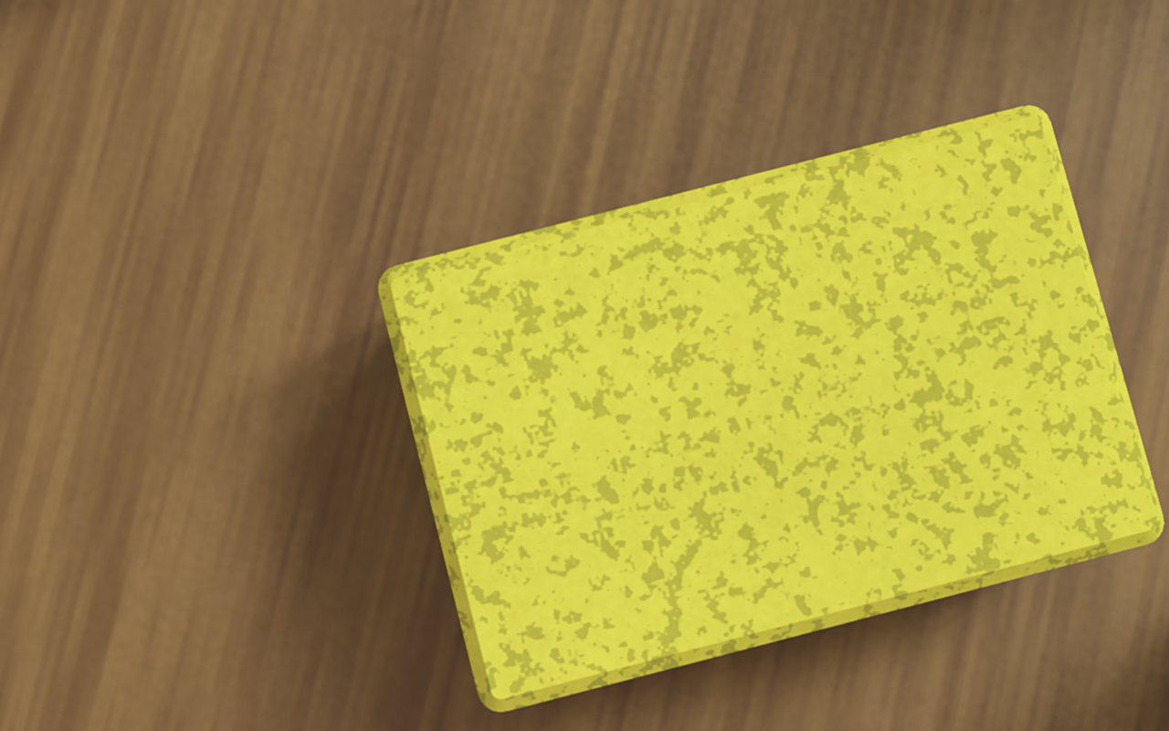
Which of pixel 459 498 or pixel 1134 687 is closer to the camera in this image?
pixel 459 498

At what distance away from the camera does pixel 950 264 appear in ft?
0.665

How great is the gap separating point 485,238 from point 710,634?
0.258ft

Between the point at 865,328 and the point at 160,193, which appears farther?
the point at 160,193

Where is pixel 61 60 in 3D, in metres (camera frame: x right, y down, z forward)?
(-0.086, -0.050, 0.244)

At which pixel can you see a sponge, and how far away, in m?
(767, 407), 0.201 m

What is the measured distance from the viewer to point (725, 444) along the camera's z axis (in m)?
0.201

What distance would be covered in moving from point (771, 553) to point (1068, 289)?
54 millimetres

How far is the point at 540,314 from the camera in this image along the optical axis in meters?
0.202

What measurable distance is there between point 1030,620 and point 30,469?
162 millimetres

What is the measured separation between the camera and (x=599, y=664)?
19.9cm

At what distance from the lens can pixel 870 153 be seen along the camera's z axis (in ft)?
0.670

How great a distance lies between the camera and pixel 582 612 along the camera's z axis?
19.9 centimetres

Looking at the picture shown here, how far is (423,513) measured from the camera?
0.239 m

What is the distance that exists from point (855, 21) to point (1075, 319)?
0.228 ft

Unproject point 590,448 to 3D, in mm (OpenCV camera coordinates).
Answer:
(1, 11, 201)

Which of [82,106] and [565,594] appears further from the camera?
[82,106]

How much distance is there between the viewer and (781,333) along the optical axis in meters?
0.202
